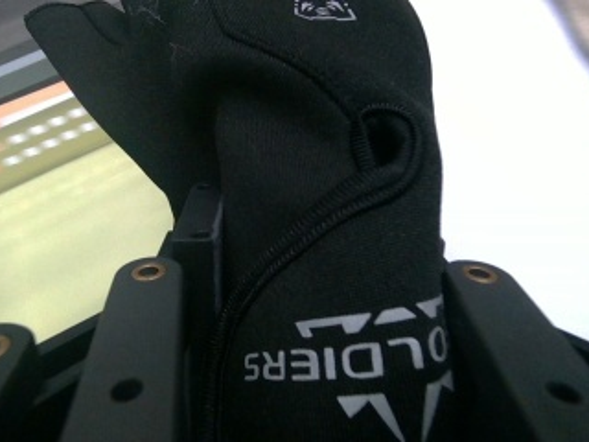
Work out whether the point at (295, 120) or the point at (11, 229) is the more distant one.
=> point at (11, 229)
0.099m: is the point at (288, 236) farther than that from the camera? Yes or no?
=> no
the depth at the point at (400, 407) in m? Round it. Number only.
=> 0.07
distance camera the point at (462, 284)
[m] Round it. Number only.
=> 0.08
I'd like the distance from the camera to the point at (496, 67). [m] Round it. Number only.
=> 0.32
